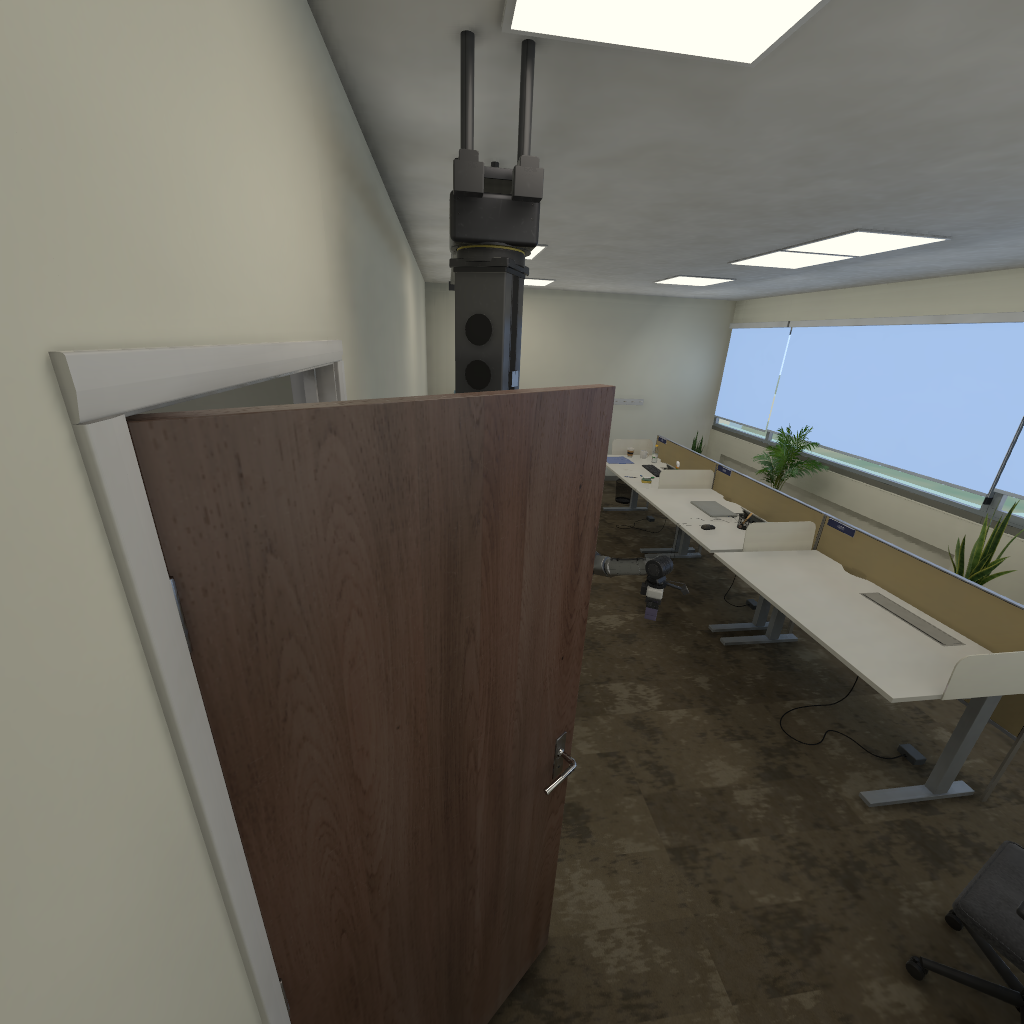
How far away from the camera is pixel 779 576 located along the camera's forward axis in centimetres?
280.9

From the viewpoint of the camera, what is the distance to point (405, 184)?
6.622ft

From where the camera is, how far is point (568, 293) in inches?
238.80

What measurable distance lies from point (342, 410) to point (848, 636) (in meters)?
2.670

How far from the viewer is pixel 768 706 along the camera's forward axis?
9.097 ft

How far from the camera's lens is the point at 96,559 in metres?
0.353

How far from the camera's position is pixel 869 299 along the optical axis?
4.397m

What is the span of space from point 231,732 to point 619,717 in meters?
2.506

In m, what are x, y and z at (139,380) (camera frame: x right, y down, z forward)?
(-0.327, -0.115, 0.390)

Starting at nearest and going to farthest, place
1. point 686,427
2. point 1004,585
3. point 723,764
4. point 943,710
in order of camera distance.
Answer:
point 723,764, point 943,710, point 1004,585, point 686,427

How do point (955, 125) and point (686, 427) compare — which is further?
point (686, 427)

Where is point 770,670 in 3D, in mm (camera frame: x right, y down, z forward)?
(1794, 1100, 3085)

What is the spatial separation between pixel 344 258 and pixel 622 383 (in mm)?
5915

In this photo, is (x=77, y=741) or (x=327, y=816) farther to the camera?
(x=327, y=816)

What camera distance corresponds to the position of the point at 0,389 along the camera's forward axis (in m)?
0.279

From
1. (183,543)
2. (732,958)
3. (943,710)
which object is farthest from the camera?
(943,710)

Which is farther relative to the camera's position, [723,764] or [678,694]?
[678,694]

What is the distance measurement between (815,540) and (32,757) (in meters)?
3.871

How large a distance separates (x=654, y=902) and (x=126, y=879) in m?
2.072

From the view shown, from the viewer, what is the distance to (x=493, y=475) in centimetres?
73.4

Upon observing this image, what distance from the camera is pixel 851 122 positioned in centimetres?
130.1

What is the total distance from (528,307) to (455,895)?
6.238 meters

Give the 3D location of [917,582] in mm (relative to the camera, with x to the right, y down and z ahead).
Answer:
(2307, 401, 2530)
